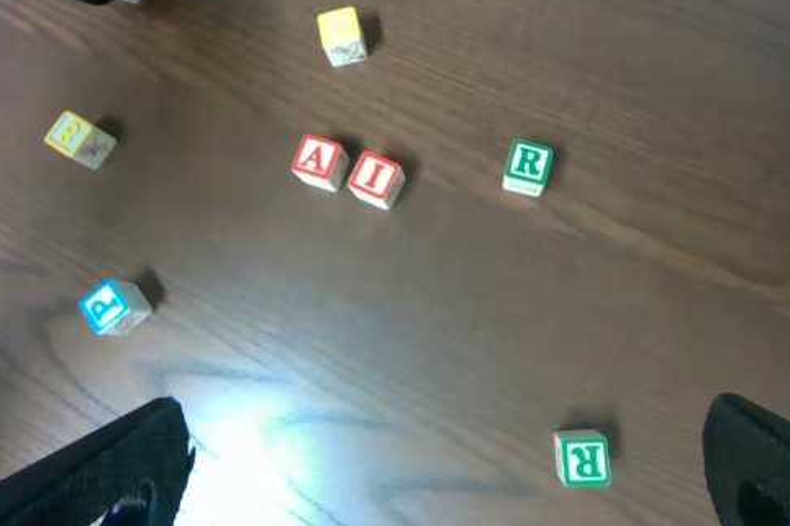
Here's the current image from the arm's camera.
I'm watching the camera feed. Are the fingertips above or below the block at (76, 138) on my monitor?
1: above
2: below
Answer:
2
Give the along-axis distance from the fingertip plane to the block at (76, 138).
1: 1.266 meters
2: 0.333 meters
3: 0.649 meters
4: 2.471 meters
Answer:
2
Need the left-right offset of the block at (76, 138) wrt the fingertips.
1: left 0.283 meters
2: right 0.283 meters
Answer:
1
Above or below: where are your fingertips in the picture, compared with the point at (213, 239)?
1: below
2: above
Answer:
1
